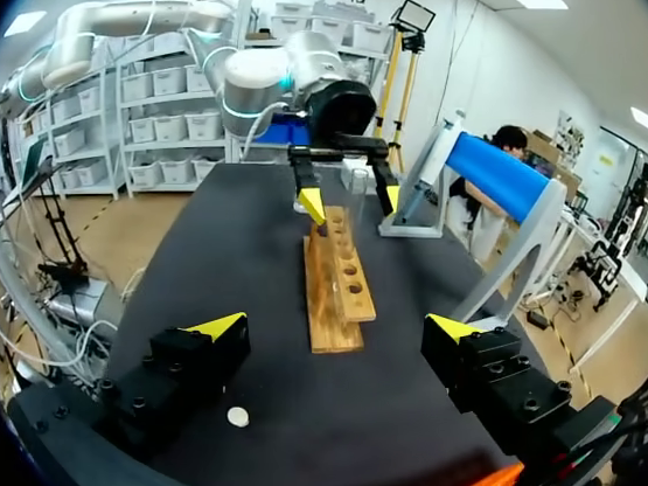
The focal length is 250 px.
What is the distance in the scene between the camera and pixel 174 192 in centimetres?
210.2

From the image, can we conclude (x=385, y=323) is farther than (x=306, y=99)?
Yes

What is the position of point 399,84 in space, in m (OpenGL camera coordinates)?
(0.742, 1.577, -2.010)

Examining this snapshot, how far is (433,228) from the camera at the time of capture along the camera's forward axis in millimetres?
562

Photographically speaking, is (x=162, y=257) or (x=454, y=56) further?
(x=454, y=56)

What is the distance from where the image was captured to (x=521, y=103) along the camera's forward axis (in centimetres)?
207.8

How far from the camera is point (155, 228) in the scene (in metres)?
1.643

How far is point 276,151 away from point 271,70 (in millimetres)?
1932

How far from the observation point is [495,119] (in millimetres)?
2253

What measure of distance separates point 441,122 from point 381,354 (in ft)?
1.380

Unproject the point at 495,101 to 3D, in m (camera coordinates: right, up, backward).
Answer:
(2.095, 1.729, -2.103)

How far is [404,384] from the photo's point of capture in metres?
0.270

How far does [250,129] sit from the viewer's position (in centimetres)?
40.4

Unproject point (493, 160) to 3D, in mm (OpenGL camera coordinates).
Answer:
(239, 115, -275)

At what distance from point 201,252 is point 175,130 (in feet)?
6.076

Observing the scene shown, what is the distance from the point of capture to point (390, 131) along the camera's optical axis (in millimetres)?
2314

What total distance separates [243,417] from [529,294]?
7.150 ft

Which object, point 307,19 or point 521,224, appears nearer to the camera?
point 521,224

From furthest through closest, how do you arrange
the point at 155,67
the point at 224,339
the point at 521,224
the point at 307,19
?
the point at 155,67 > the point at 307,19 > the point at 521,224 > the point at 224,339

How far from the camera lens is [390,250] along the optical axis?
1.639 feet

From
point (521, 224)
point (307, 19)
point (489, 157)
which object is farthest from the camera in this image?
point (307, 19)

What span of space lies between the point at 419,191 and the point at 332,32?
1.759 metres

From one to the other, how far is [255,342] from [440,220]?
473 mm
